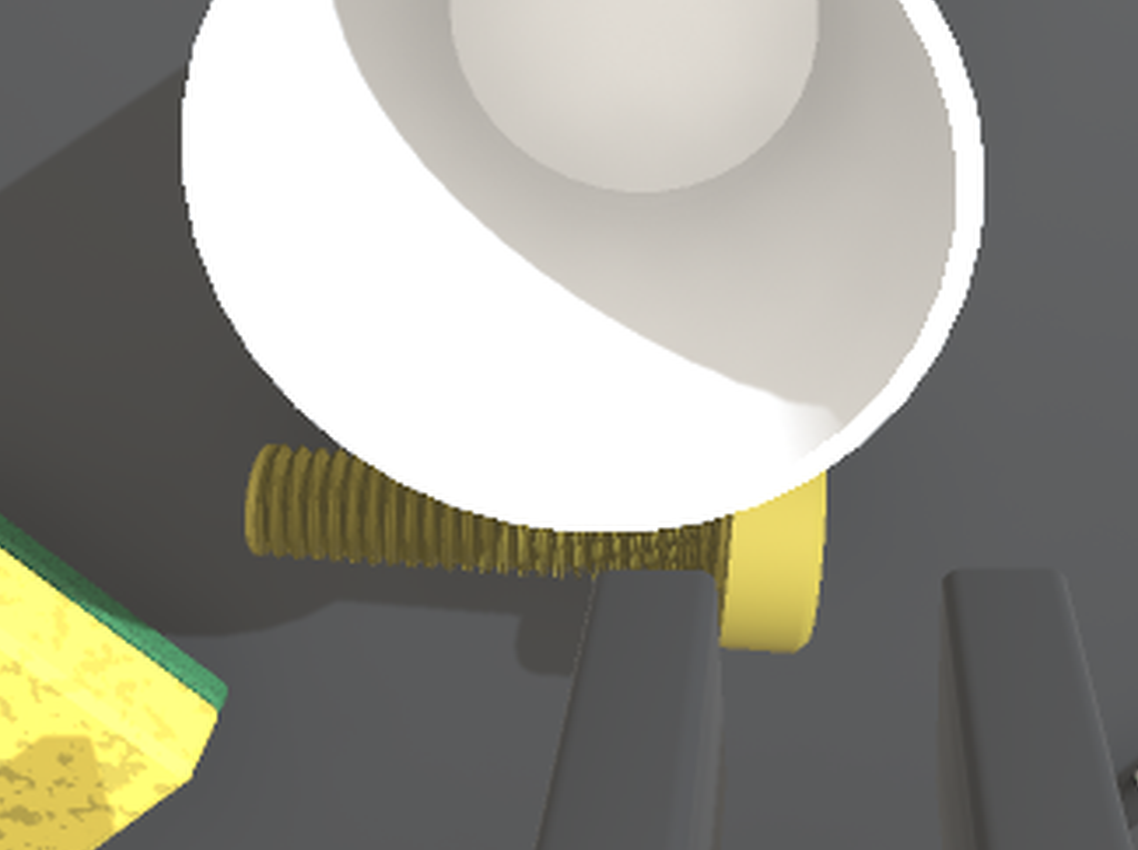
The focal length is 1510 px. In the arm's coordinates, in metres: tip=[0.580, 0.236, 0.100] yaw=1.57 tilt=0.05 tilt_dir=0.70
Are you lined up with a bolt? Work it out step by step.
Bolt: pixel (418, 526)
Going straight down, the gripper lands at: (795, 92)
Offset right in the image ≈ -0.066 m
Offset up in the image ≈ -0.067 m
Image right, in the arm's axes = (cos(yaw), sin(yaw)) = (cos(1.57), sin(1.57)) = (0.001, 1.000)
Image up, in the arm's axes = (-sin(yaw), cos(yaw)) = (-1.000, 0.001)
Move = offset right × image right + offset up × image up = -0.066 × (0.001, 1.000) + (-0.067) × (-1.000, 0.001) = (0.067, -0.066) m
Goal = tip + move = (0.580, 0.236) + (0.067, -0.066) = (0.647, 0.170) m
Distance to move = √(0.067² + (-0.066)²) = 0.094 m
Lined up (within 0.02 m)? 0.094 ≥ 0.02, so no
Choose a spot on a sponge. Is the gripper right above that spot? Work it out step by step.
Sponge: pixel (12, 722)
Going straight down, the gripper lands at: (795, 92)
Offset right in the image ≈ -0.146 m
Offset up in the image ≈ -0.108 m
Image right, in the arm's axes = (cos(yaw), sin(yaw)) = (cos(1.57), sin(1.57)) = (0.001, 1.000)
Image up, in the arm's axes = (-sin(yaw), cos(yaw)) = (-1.000, 0.001)
Move = offset right × image right + offset up × image up = -0.146 × (0.001, 1.000) + (-0.108) × (-1.000, 0.001) = (0.108, -0.146) m
Goal = tip + move = (0.580, 0.236) + (0.108, -0.146) = (0.688, 0.090) m
Distance to move = √(0.108² + (-0.146)²) = 0.182 m
Lined up (within 0.02 m)? 0.182 ≥ 0.02, so no
